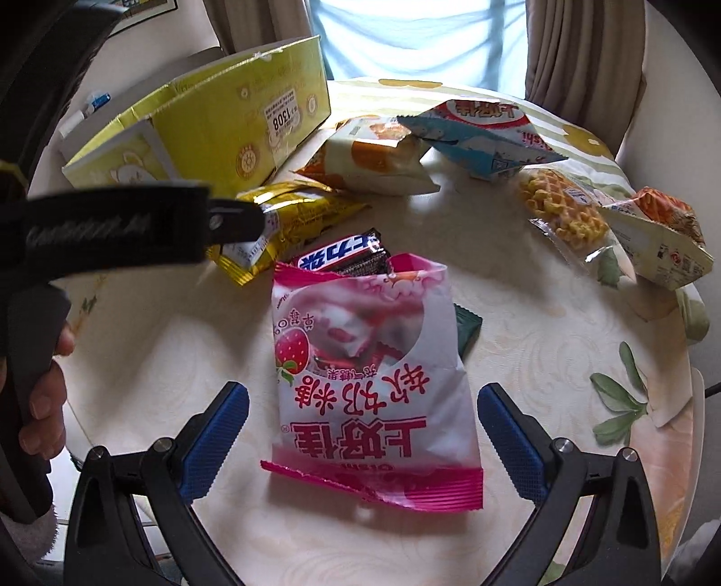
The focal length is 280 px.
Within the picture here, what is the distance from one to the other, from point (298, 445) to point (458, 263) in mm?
138

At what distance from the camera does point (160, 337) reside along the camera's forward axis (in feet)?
0.541

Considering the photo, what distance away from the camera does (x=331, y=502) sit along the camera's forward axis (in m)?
0.105

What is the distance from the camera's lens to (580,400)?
112 mm

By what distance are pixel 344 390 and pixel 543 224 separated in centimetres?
17.6

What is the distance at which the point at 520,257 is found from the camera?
16.4 centimetres

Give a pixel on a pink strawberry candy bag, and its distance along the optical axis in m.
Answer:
[373, 388], 0.100 m

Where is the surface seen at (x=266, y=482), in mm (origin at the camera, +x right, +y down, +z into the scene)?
(-48, 90, 113)

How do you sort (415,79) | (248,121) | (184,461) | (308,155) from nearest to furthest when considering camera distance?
1. (184,461)
2. (248,121)
3. (308,155)
4. (415,79)

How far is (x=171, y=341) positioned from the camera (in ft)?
0.530

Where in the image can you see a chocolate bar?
(343, 256)

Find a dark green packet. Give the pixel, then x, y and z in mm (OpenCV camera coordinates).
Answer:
(468, 327), at (57, 11, 138)

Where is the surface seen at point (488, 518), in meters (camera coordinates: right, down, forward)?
(0.060, 0.100, 0.091)

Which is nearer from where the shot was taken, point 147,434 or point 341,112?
point 147,434

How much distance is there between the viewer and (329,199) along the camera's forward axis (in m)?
0.177

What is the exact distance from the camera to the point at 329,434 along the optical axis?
0.326 feet

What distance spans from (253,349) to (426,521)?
0.437 feet

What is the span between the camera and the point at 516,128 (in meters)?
0.136

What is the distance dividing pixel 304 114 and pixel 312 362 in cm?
26.5

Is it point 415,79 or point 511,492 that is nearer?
point 511,492
